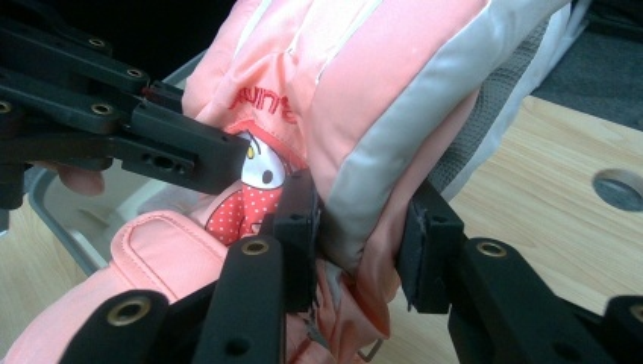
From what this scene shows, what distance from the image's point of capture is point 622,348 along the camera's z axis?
51 millimetres

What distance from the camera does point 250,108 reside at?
9.9 cm

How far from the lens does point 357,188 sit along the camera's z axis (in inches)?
3.07

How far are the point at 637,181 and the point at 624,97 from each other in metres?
1.11

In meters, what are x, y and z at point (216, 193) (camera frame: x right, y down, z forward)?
(-0.031, 0.003, 0.096)

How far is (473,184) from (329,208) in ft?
0.97

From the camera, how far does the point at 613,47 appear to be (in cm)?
126.2

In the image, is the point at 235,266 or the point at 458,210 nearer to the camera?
the point at 235,266

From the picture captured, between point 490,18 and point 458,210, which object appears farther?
point 458,210

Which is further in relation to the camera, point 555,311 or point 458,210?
point 458,210

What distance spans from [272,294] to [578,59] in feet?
5.32

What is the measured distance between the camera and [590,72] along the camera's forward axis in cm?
119.8

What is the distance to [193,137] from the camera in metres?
0.09

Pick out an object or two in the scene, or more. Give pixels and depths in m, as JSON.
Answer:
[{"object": "pink backpack", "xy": [364, 84], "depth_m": 0.070}]

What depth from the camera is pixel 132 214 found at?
1.224 ft

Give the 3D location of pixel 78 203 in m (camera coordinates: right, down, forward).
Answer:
(-0.248, 0.023, 0.334)

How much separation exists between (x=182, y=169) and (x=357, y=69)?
54 mm

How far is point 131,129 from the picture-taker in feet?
0.32
